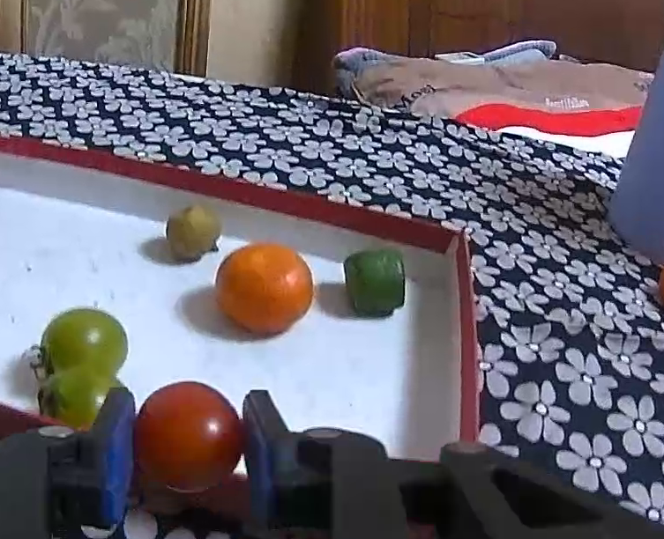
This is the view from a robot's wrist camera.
### I'd like the distance from the camera to the spot at column 83, row 110. Tell me briefly.
Depth: 21.5 in.

### Depth of the spot at column 42, row 496 from the viewer? Tell me briefly.
Around 2.8 in.

### Depth to the spot at column 168, row 160, please. Tell me briefly.
18.6 in from the camera.

### depth of the spot at column 36, row 12
Tell me briefly.
37.3 in or so.

### Is it the case that the spot at column 575, row 259 is closer to the camera than the spot at column 379, row 520? Reply YES or NO.
NO

### What's the depth to the spot at column 587, row 137? Tell me briefly.
Looks like 50.6 in.

### How far is the spot at column 587, row 137 away from the spot at column 83, row 110? Tell me briefly.
Best guess: 42.1 in.

### From the spot at column 575, row 259, how far is the spot at column 379, row 520? Answer in a sentence.
It comes to 16.4 in.

